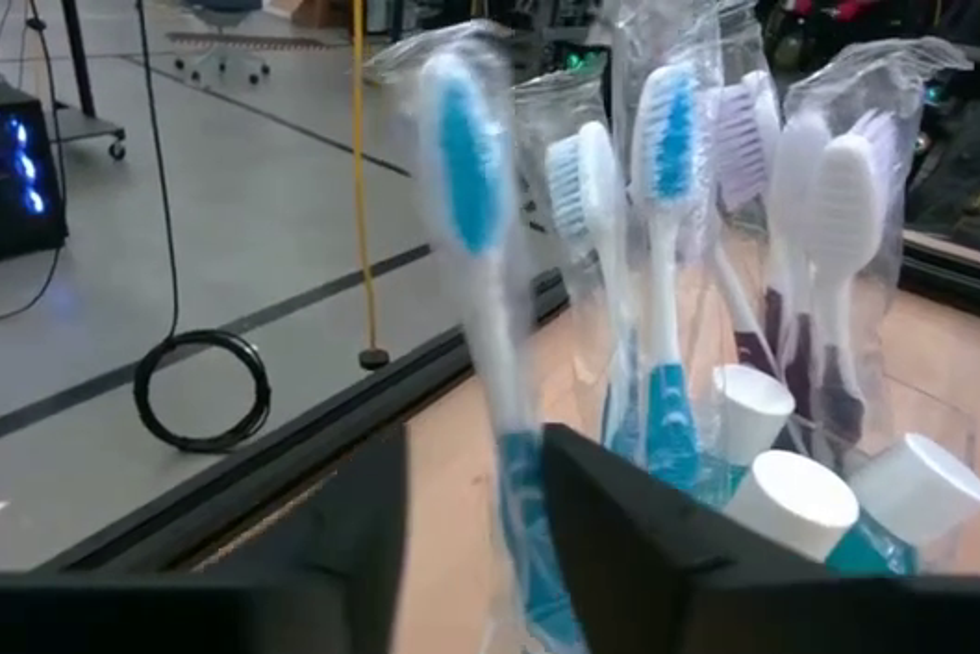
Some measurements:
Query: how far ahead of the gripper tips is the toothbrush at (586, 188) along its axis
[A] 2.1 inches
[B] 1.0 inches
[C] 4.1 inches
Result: [A]
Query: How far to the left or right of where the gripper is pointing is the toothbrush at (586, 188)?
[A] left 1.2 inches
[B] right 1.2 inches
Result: [B]
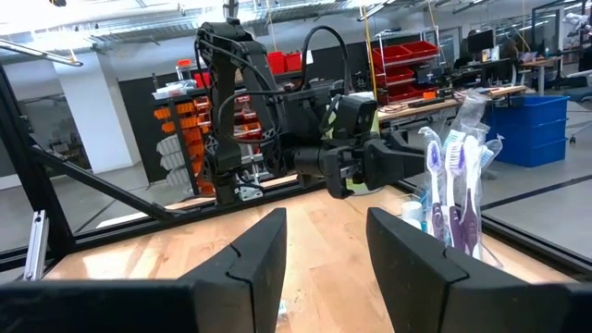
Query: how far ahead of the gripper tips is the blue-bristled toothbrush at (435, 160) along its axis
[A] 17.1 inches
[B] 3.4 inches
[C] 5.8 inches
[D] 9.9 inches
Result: [C]
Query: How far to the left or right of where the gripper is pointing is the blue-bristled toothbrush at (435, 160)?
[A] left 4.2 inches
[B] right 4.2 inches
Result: [B]
